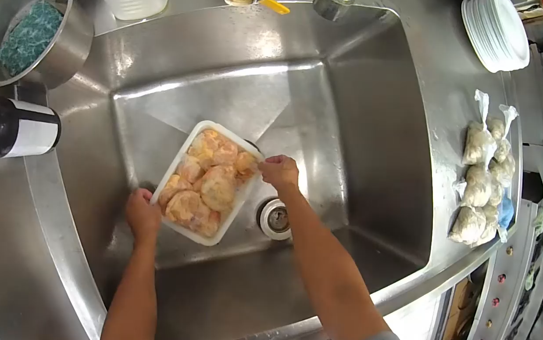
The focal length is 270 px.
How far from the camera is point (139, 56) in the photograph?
61.6cm

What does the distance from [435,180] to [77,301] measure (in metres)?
0.668

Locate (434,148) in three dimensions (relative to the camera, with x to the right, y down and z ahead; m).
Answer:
(0.319, -0.048, 0.454)

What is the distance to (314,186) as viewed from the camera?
77.5 centimetres

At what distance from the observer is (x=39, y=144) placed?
0.235m

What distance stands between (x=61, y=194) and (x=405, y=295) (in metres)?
0.633

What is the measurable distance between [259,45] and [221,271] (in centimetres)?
64.1

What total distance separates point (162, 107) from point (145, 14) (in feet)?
1.262

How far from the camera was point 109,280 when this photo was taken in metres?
0.350

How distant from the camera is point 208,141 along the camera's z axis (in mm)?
621

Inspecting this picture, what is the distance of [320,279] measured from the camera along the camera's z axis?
0.360 meters

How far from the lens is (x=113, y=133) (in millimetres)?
576

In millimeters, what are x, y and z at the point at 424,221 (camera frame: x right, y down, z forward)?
(327, 97, 496)

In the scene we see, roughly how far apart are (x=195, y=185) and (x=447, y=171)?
57.7cm

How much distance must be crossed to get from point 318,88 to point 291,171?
30.3 centimetres

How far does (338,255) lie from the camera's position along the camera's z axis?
37.2 cm

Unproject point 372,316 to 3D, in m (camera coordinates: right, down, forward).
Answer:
(0.134, 0.177, 0.286)

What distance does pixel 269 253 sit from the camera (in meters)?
0.784
